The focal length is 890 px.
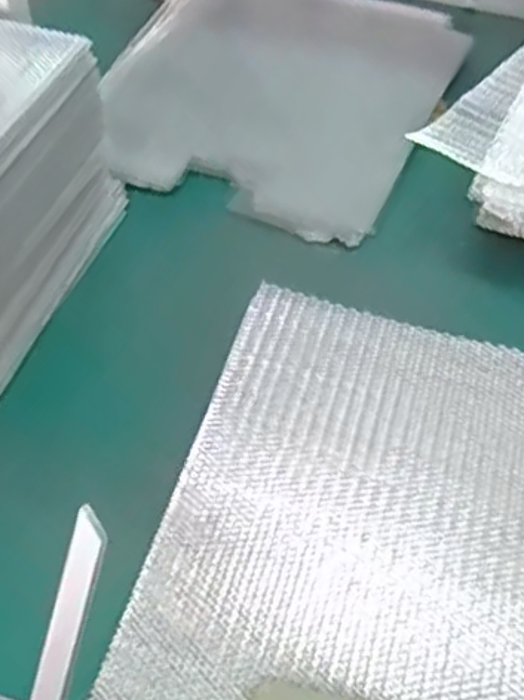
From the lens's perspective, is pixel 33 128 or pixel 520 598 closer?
pixel 520 598

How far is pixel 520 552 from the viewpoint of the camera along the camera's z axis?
524mm

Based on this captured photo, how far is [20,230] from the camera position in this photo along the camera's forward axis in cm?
59.4

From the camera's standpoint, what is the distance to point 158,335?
2.276 feet

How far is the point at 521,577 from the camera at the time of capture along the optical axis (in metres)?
0.51

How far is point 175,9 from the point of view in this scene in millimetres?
914

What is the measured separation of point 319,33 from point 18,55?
14.45 inches

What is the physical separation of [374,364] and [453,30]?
0.44 m

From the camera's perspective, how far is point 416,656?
1.562 ft

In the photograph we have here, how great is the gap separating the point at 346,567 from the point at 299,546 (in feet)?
0.10

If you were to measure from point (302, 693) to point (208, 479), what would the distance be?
139 mm

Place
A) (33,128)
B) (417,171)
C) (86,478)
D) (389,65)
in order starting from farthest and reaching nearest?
(389,65)
(417,171)
(86,478)
(33,128)

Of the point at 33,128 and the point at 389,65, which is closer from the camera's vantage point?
the point at 33,128

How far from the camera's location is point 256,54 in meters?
0.85

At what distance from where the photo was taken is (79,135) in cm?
64.1

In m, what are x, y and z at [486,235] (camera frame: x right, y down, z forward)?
(0.181, -0.092, 0.728)

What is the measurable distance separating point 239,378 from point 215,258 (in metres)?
0.15

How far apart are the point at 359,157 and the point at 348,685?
45.1 cm

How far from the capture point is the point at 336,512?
1.763 ft

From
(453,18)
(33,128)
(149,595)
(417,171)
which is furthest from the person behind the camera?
(453,18)

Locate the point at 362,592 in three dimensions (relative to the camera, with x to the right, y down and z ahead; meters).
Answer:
(0.058, 0.139, 0.502)

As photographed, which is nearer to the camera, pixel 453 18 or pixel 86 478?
pixel 86 478

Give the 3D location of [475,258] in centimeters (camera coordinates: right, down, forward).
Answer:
(17.1, -7.2, 72.0)
